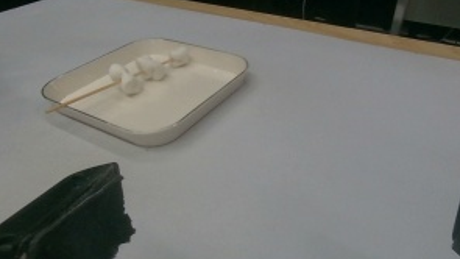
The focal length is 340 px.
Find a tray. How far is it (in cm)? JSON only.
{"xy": [156, 136], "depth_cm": 25.1}
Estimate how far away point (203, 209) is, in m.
0.214
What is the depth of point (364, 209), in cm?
21.1
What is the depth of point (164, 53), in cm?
38.5
